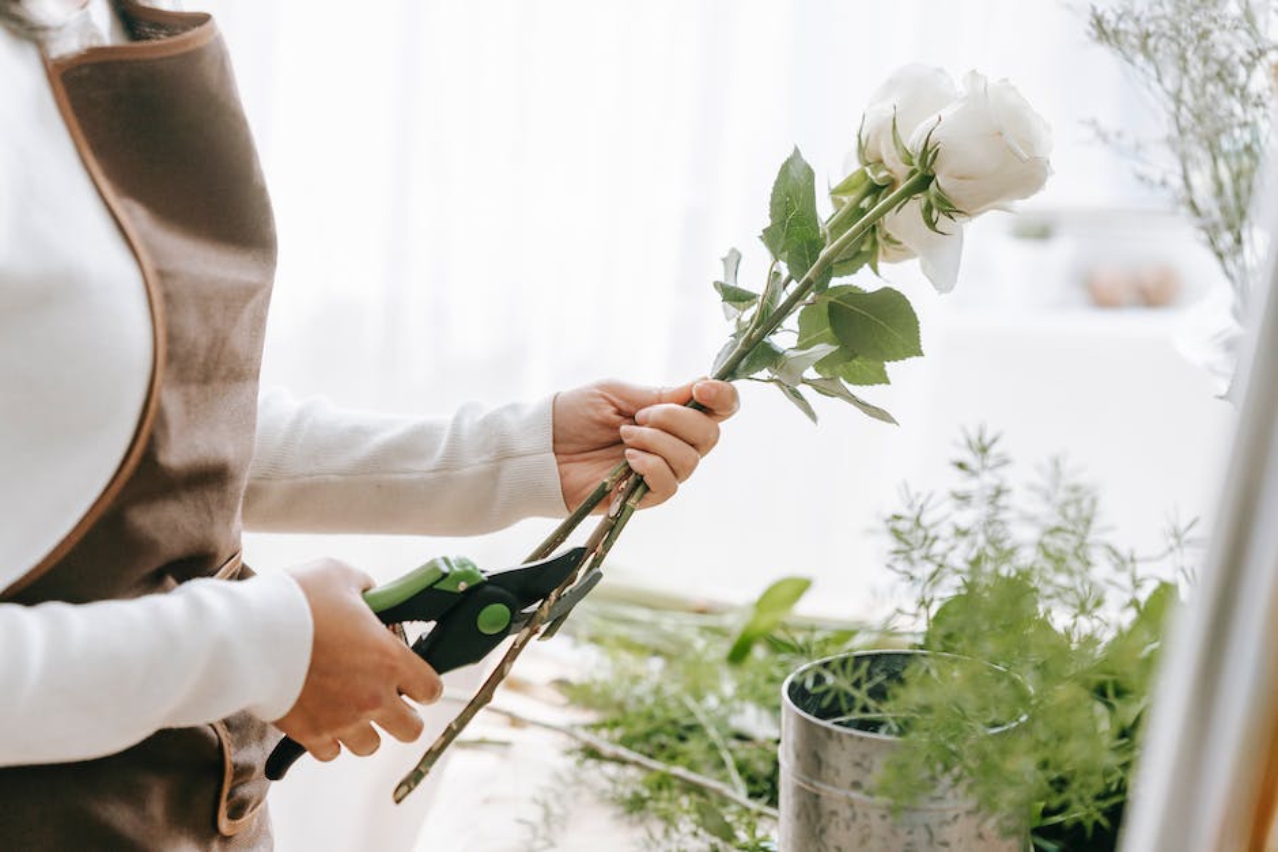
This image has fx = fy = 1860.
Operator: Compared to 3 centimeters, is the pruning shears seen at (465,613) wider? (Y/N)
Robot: Y.
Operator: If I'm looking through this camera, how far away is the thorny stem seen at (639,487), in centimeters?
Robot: About 106.8 centimeters.
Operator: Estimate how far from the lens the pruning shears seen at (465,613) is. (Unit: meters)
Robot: About 0.968 meters.
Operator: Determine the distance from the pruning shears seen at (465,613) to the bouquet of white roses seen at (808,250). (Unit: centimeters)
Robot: About 26.5 centimeters.
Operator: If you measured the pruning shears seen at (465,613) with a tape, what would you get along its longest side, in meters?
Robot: About 0.199 meters.
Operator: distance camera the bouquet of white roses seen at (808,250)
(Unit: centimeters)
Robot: About 99.9 centimeters.
